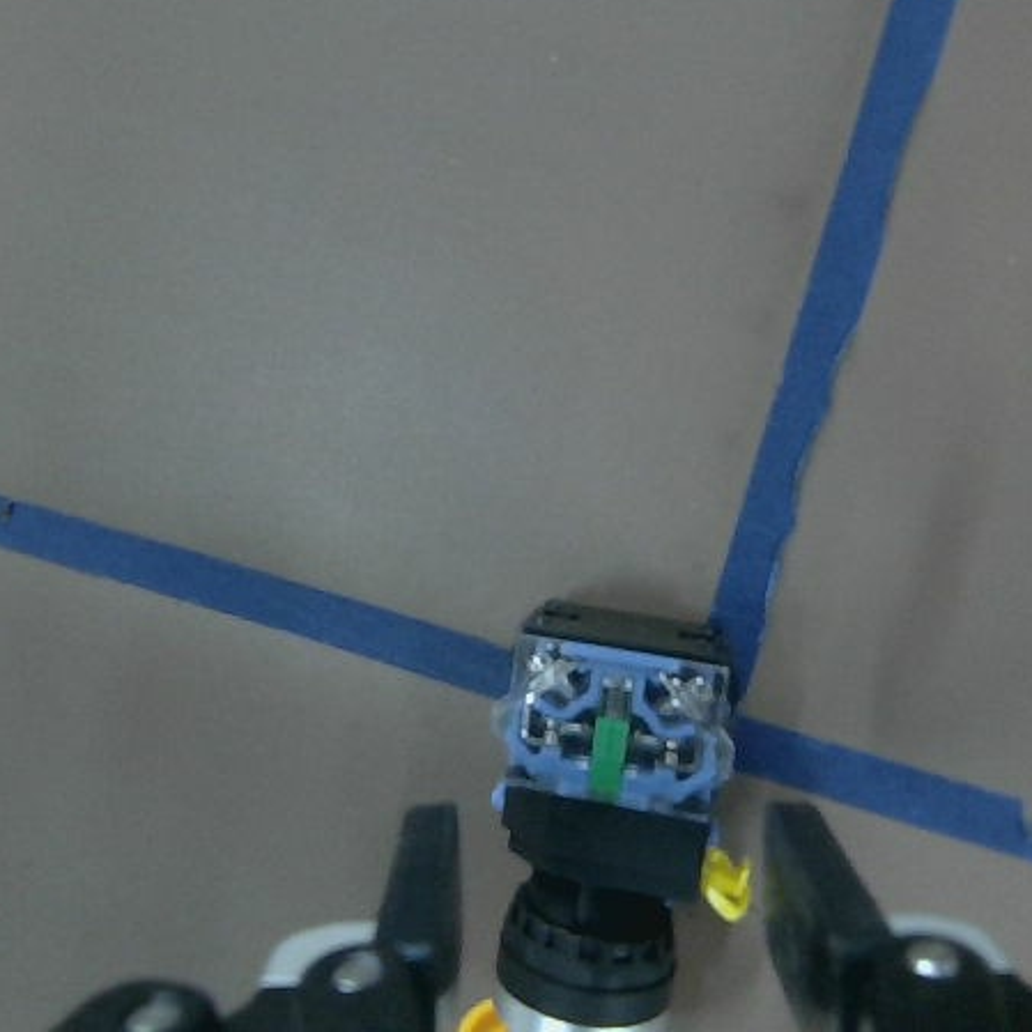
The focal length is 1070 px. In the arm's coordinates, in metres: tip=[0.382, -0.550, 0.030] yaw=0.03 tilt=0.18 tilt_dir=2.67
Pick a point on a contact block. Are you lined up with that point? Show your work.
Contact block: pixel (614, 736)
Going straight down, the gripper lands at: (611, 864)
Error right in the image ≈ 0.002 m
Error up in the image ≈ 0.021 m
Image right, in the arm's axes = (cos(yaw), sin(yaw)) = (cos(0.03), sin(0.03)) = (1.000, 0.030)
Image up, in the arm's axes = (-sin(yaw), cos(yaw)) = (-0.030, 1.000)
Move = error right × image right + error up × image up = 0.002 × (1.000, 0.030) + 0.021 × (-0.030, 1.000) = (0.001, 0.021) m
Goal = tip + move = (0.382, -0.550) + (0.001, 0.021) = (0.383, -0.529) m
Distance to move = √(0.001² + 0.021²) = 0.021 m
Lined up (within 0.02 m)? 0.021 ≥ 0.02, so no
